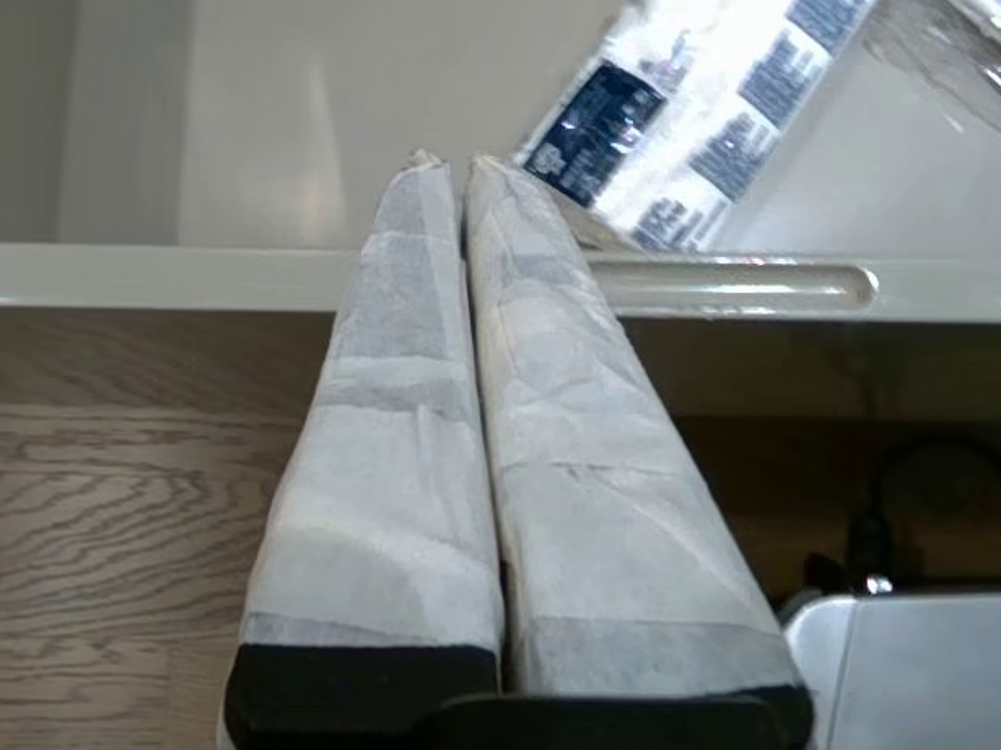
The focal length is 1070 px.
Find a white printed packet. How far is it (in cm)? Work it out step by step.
Pixel: (703, 78)
Edge pixels: (623, 12), (787, 127)
Apparent span = sqrt((787 - 623)^2 + (127 - 12)^2) = 200 px
Actual span ≈ 9.2 cm
Distance = focal length * actual span / apparent span = 1070 * 9.2 / 200 = 49.2 cm
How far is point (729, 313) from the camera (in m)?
0.28
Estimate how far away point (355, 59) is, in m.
0.53
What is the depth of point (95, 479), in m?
0.85
